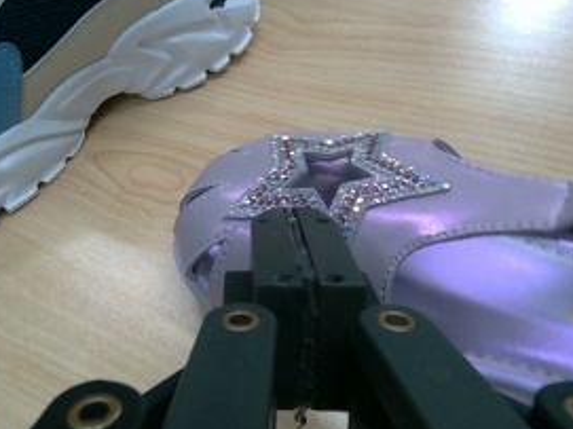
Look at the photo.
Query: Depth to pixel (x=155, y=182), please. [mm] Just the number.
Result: 180
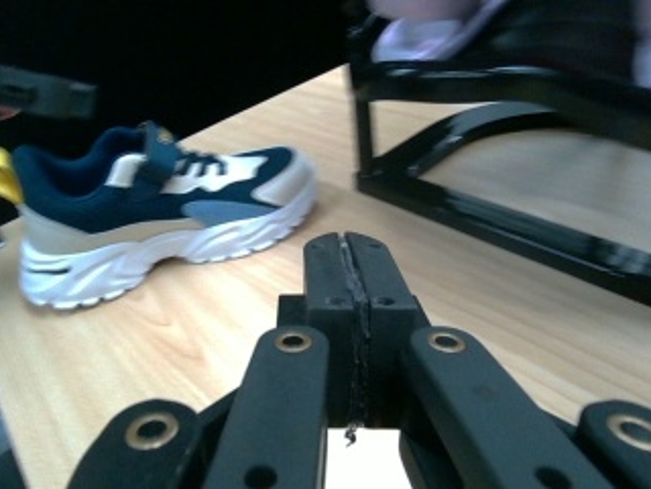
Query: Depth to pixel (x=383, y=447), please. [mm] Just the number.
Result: 198
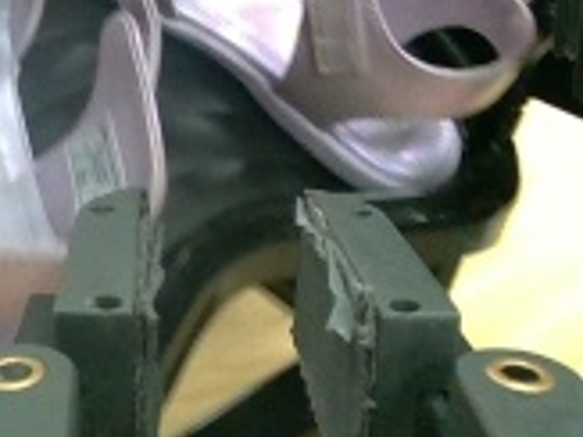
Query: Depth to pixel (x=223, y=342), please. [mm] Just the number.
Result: 334
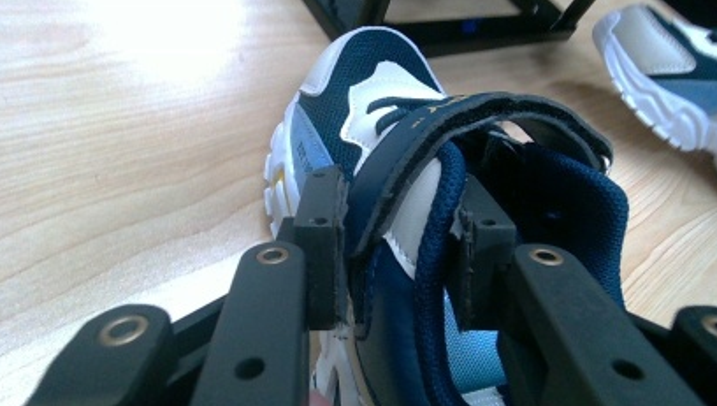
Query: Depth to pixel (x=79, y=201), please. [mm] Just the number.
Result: 156
